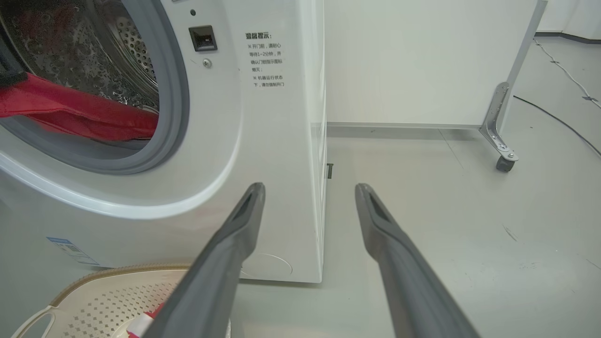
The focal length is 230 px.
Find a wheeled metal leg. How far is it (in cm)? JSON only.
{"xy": [508, 158], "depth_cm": 65.5}
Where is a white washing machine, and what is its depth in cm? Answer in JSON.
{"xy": [130, 201], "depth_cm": 36.1}
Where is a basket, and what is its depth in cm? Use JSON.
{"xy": [92, 310], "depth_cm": 38.6}
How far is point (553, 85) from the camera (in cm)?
115.1
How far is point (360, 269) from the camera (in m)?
0.494
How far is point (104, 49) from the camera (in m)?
0.530
